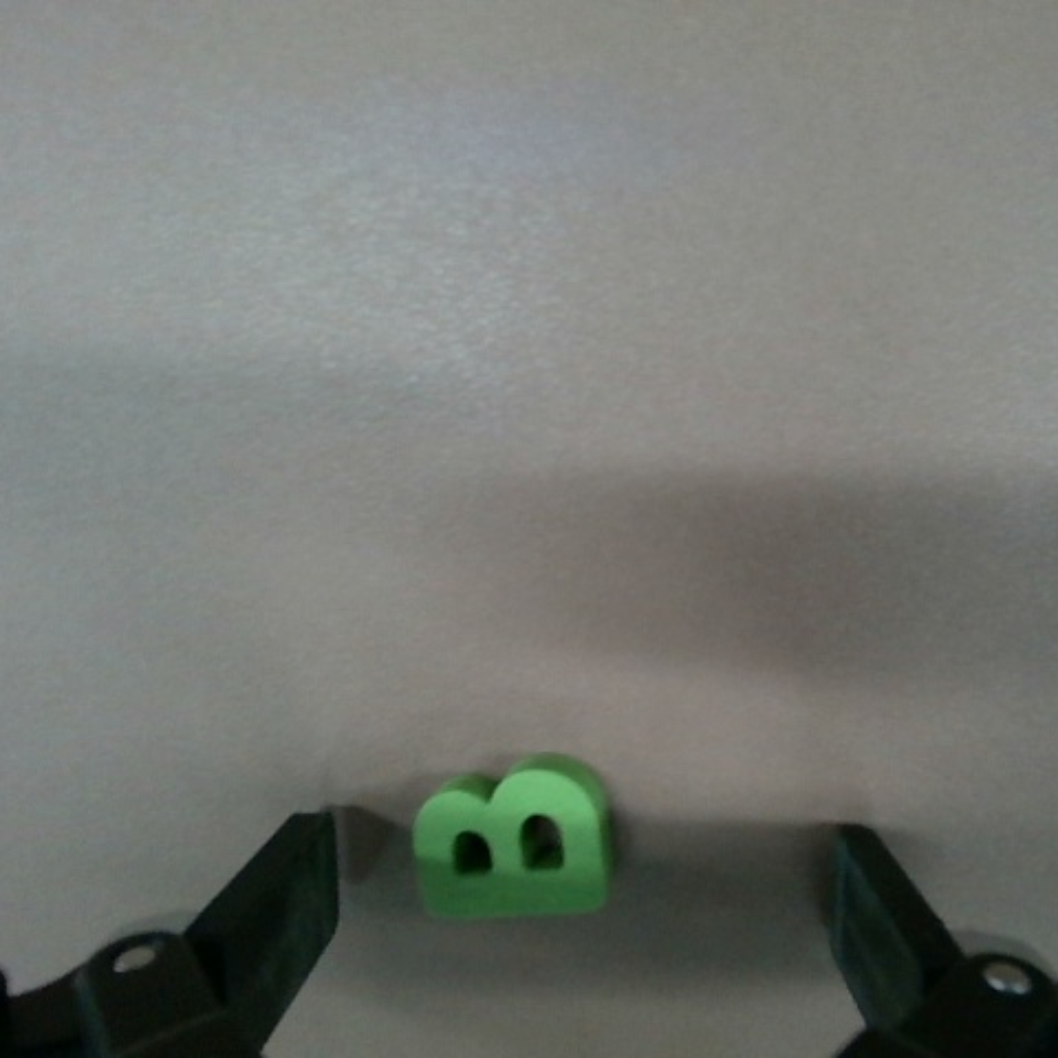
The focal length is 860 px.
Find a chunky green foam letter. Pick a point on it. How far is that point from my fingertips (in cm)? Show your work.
Where the fingertips would meet: at (588, 861), depth ≈ 16.4 cm
Chunky green foam letter: at (514, 847), depth ≈ 13.8 cm
Forward = object depth − fingertip depth = 13.8 − 16.4 = -2.6 cm
Right of the fingertips ≈ -1.0 cm
Down from the fingertips ≈ -1.2 cm
Straight-line distance = √(forward² + right² + down²) = √((-2.6)² + (-1.0)² + (-1.2)²) = 3.0 cm
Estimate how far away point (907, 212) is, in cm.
12.8
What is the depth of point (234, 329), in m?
0.14
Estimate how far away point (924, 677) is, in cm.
13.7
